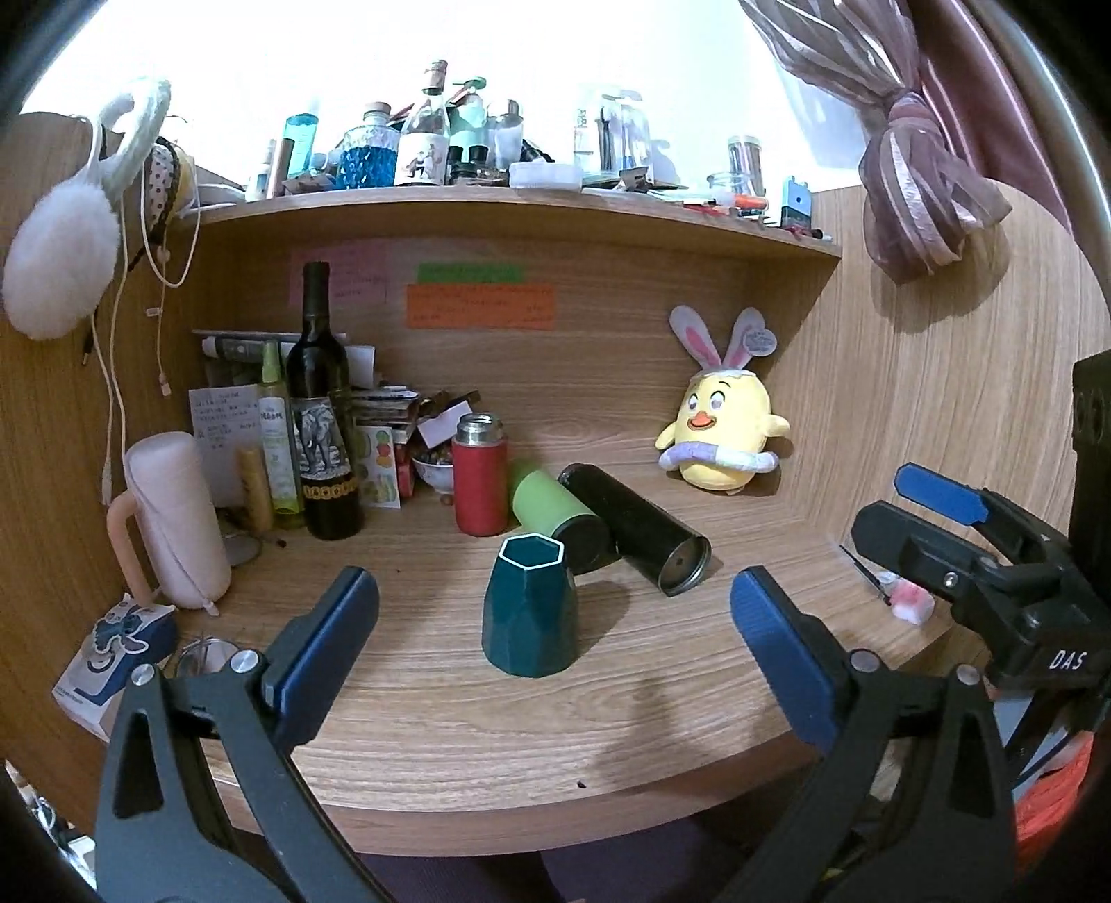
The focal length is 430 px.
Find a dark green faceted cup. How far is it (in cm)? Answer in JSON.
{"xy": [530, 609], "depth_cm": 26.5}
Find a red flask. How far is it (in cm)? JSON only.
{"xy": [480, 449], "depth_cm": 42.9}
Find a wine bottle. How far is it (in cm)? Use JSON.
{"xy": [318, 377], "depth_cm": 37.3}
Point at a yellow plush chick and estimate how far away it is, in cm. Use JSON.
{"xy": [715, 440], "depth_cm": 54.6}
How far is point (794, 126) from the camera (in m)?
0.488
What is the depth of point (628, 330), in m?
0.623
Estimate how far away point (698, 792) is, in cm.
20.1
